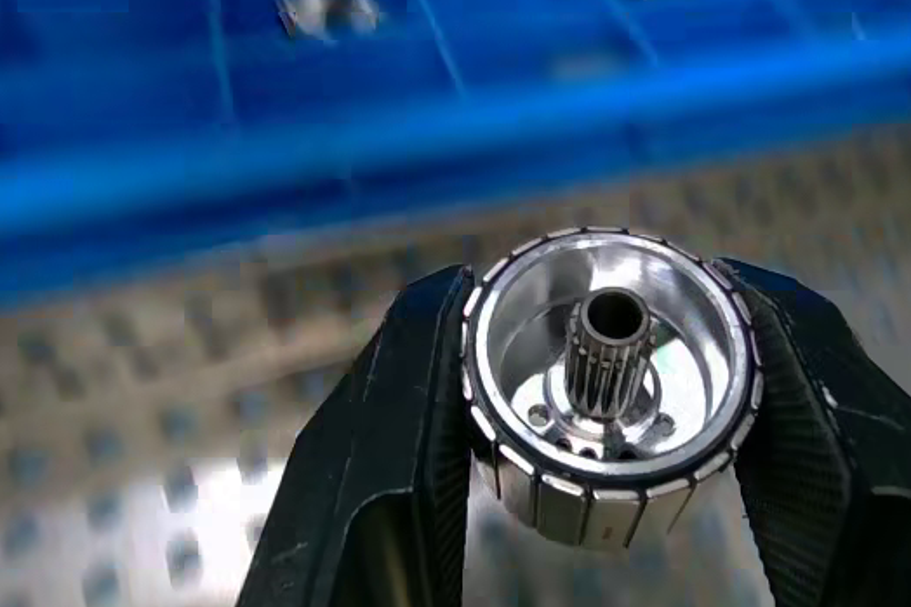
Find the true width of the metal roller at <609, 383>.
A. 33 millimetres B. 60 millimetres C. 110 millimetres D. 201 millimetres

A

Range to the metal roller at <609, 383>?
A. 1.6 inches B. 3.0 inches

B

